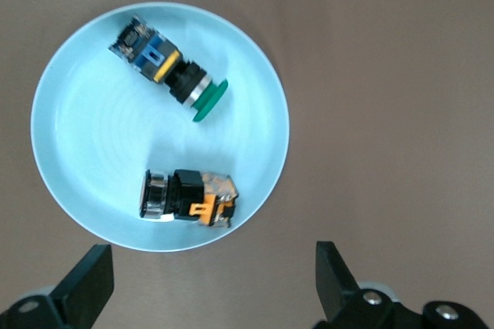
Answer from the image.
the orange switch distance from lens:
24.1 centimeters
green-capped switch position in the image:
(168, 70)
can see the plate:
yes
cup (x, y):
cup not found
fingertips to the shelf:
not in frame
